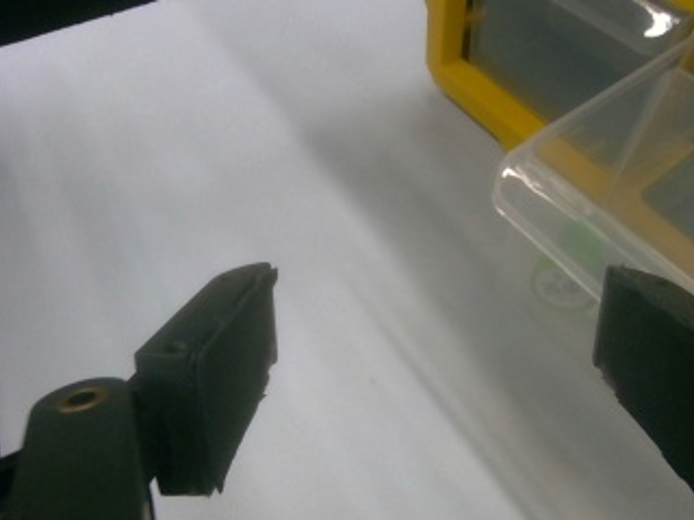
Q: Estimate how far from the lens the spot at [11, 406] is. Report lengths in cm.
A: The camera is 21.6 centimeters from the spot at [11, 406].
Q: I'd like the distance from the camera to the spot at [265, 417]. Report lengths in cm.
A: 19.9 centimeters or so.
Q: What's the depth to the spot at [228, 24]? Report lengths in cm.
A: The depth is 35.3 centimeters.
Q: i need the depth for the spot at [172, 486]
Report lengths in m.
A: Roughly 0.071 meters from the viewpoint.
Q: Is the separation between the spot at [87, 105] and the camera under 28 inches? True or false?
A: true
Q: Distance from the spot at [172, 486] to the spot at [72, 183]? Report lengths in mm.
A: Around 261 millimeters.
